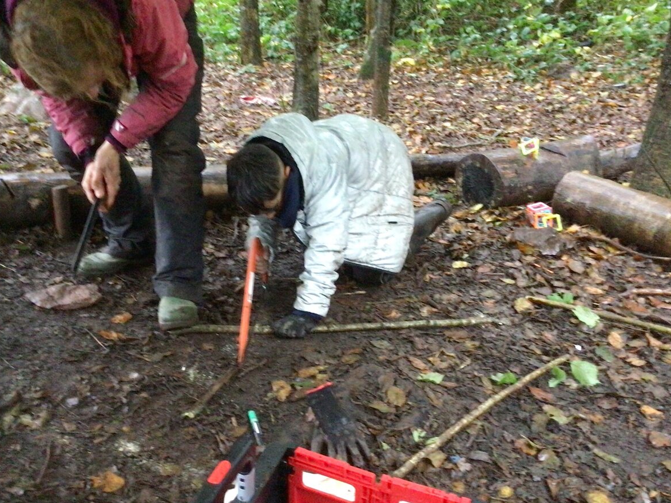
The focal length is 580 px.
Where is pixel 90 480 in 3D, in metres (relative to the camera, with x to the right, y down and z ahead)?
(-0.84, 0.79, 1.96)

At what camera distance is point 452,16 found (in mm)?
10765

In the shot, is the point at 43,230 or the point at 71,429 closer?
the point at 71,429

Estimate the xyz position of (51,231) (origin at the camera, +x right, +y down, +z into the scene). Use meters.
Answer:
(-1.73, -0.12, 3.46)

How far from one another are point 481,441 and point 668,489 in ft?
2.14

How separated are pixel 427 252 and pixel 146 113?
2020 millimetres

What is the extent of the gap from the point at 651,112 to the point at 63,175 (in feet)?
12.7

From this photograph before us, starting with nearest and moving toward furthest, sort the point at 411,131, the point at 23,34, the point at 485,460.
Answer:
the point at 23,34, the point at 485,460, the point at 411,131

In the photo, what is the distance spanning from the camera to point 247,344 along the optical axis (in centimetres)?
274

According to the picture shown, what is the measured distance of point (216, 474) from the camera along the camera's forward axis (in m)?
1.47

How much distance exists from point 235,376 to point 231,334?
1.05ft

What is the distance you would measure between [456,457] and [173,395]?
3.78ft

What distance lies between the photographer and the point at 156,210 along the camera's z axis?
265 cm

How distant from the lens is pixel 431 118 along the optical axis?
21.2 ft

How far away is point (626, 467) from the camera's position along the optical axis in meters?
2.20

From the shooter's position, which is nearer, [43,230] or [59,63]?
[59,63]

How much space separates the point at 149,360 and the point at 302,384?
70 cm

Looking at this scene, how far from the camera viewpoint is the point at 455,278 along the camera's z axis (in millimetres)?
3437

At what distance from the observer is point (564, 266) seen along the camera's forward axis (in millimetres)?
3591

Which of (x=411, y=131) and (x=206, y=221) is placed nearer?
(x=206, y=221)

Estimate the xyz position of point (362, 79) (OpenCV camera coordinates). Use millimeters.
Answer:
(375, -2421, 8185)

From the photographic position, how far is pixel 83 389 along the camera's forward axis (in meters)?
2.35

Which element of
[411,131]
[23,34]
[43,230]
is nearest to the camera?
[23,34]
